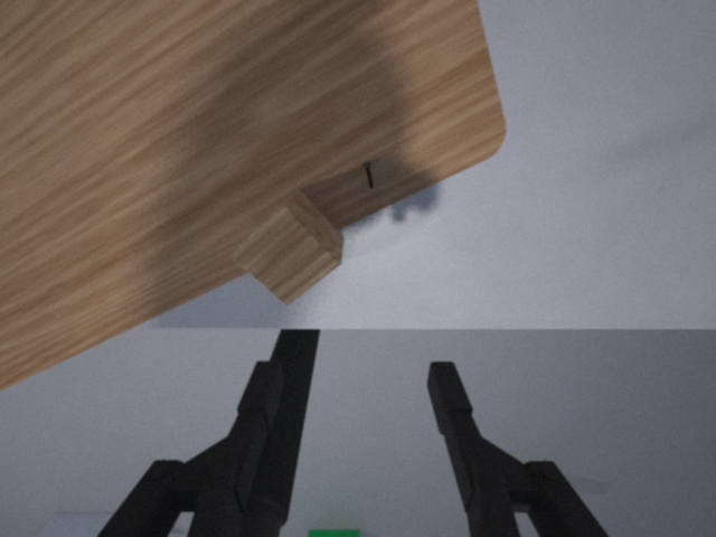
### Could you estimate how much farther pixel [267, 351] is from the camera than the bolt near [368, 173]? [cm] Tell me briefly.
Looks like 89.1 centimeters.

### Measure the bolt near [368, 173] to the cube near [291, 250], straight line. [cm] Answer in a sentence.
They're about 7.4 centimeters apart.

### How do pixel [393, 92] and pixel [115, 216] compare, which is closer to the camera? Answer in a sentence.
Pixel [393, 92] is nearer.

